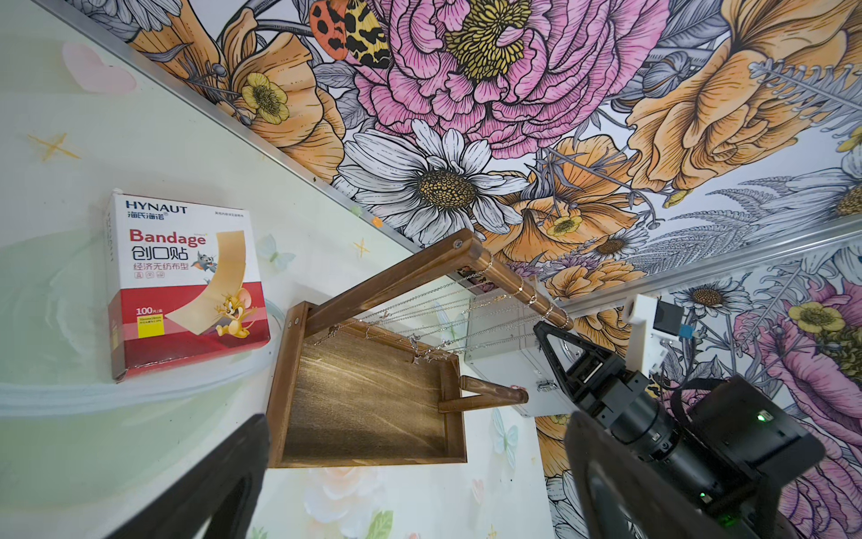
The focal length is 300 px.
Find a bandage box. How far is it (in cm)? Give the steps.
Position in the image: (186, 311)
Endpoints: (181, 202), (191, 362)
Span in pixels = √((191 − 181)² + (362 − 202)²) = 160 px
Physical span ≈ 13.3 cm
Distance = focal length × physical span ÷ span in pixels = 300 × 13.3 ÷ 160 = 24.9 cm
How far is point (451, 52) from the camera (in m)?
0.349
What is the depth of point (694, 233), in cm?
62.0
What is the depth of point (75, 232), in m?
0.246
